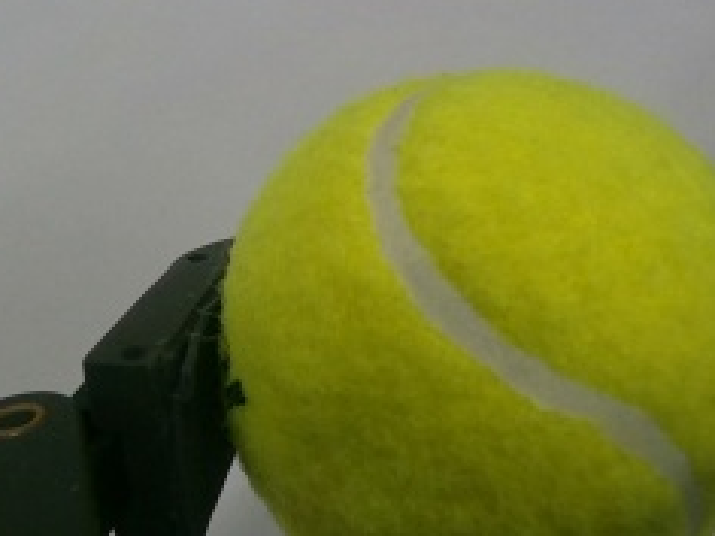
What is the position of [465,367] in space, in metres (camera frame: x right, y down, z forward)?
(0.008, 0.008, 0.050)

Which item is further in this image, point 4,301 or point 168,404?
point 4,301

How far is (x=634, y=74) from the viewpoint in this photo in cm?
25.7

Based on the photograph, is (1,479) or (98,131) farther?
(98,131)

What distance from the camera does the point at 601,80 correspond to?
0.826 feet

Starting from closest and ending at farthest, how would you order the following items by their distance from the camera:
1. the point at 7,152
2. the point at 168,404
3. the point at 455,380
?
the point at 455,380, the point at 168,404, the point at 7,152

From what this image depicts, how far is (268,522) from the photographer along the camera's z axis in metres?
0.175

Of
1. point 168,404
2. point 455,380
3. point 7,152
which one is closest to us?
point 455,380

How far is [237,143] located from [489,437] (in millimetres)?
175

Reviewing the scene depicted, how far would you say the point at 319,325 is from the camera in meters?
0.054

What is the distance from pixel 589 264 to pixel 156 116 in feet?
0.601

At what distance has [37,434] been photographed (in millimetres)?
66

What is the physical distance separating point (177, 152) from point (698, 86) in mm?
208

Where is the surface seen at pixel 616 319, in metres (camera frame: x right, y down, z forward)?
(0.020, 0.004, 0.050)

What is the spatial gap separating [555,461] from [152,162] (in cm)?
17.7

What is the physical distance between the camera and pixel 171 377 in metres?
0.072

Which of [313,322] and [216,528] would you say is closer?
[313,322]

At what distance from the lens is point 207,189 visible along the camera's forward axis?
20.4cm

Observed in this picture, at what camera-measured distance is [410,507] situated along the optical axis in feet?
0.176

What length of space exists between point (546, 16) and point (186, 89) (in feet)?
0.469

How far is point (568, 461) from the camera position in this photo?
50 mm

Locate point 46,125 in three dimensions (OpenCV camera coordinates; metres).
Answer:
(-0.091, -0.042, 0.200)

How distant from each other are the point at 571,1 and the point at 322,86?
116 millimetres
